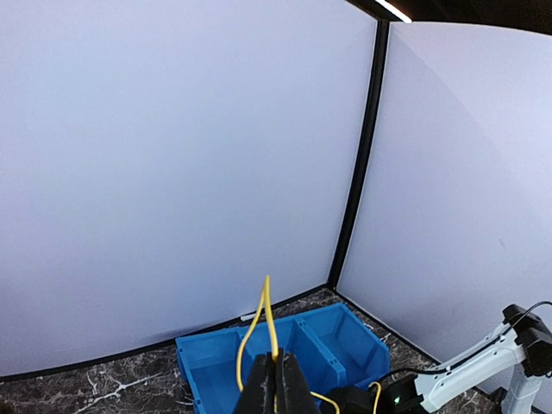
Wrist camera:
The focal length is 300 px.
the spot at pixel (x=285, y=343) range from camera: 725 millimeters
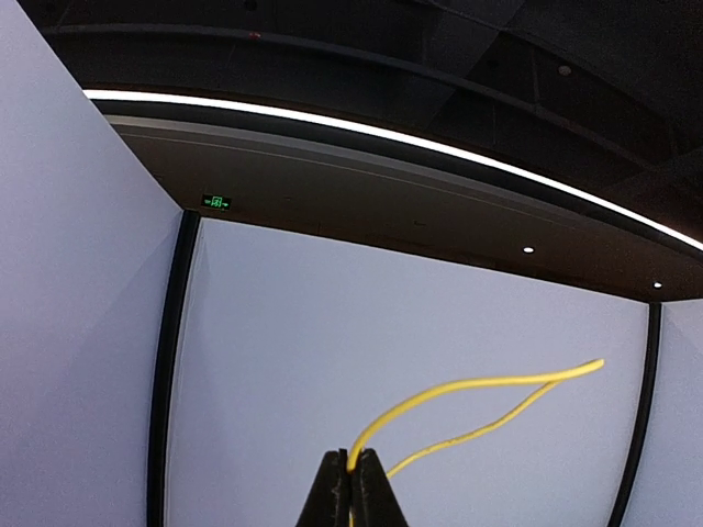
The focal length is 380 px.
the spot at pixel (x=472, y=26) range from camera: 1565 millimeters
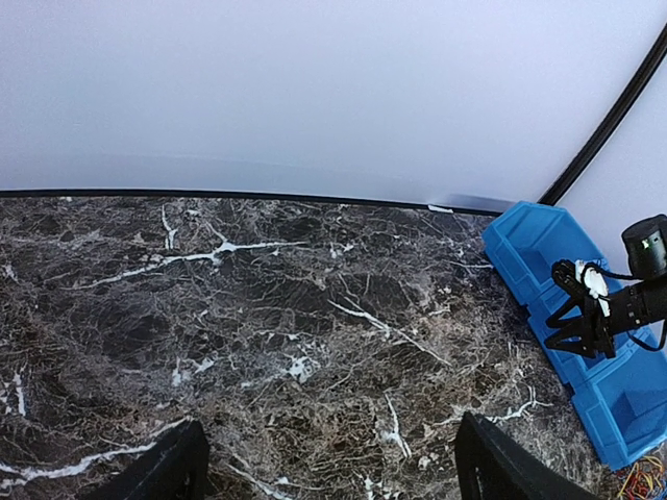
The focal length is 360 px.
the spot at pixel (x=55, y=55) range from camera: 262 millimeters
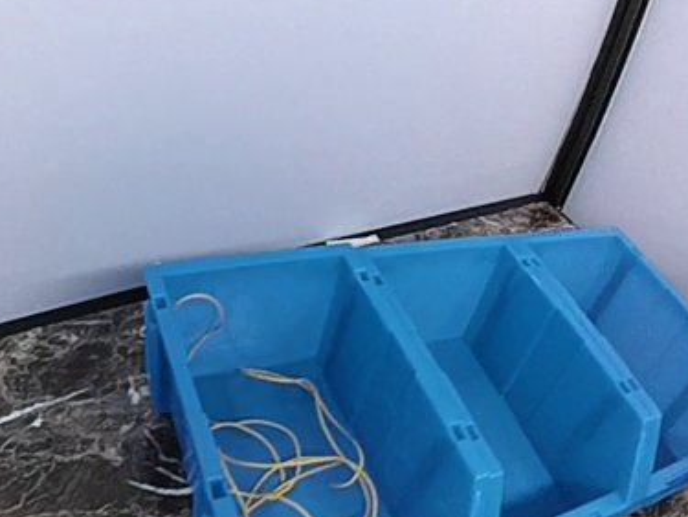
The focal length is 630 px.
the spot at pixel (x=65, y=116) range from camera: 425 millimeters
